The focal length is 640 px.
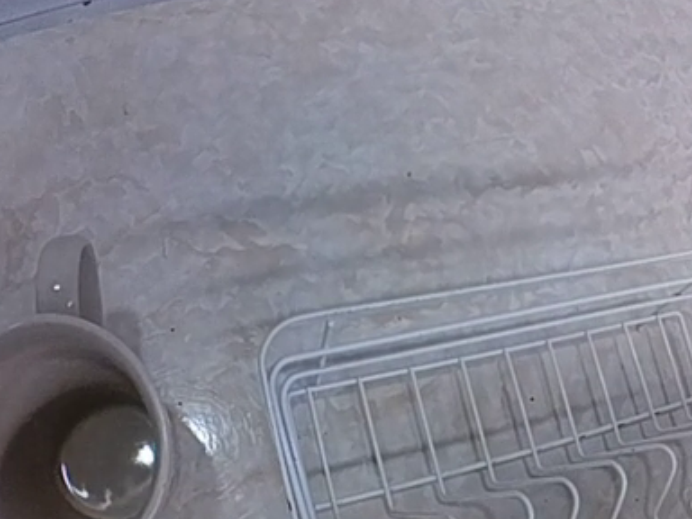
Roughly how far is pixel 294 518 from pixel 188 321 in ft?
0.418

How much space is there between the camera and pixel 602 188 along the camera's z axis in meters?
0.449

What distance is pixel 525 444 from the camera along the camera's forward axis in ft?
1.214

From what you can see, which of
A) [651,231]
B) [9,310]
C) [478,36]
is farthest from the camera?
[478,36]

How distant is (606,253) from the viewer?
1.408 ft

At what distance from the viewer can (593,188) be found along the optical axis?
44.7 cm

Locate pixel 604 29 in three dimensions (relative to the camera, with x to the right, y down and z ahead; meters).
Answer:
(0.227, -0.212, 0.517)

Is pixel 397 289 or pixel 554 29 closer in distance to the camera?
pixel 397 289

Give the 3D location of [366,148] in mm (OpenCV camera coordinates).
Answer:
(13, -75, 426)

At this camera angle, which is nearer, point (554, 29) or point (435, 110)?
point (435, 110)

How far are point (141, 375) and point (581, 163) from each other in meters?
0.361

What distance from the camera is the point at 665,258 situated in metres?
0.434

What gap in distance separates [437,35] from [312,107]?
0.407 ft

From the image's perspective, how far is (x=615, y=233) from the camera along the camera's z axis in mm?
437

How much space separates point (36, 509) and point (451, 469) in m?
0.231

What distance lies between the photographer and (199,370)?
35.7 centimetres

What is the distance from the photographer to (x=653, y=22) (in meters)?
0.537
